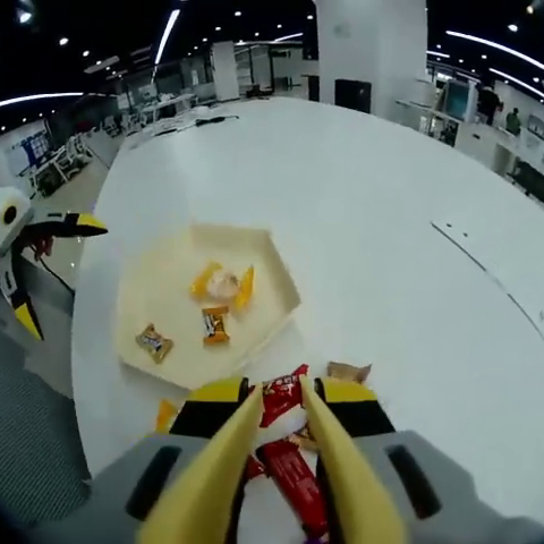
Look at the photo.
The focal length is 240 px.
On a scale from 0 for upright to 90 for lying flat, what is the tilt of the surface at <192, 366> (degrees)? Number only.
88

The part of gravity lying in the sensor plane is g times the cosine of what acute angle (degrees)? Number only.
49

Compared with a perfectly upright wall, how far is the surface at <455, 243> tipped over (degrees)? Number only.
90

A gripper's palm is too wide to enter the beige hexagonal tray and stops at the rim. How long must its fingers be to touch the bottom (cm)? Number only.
3

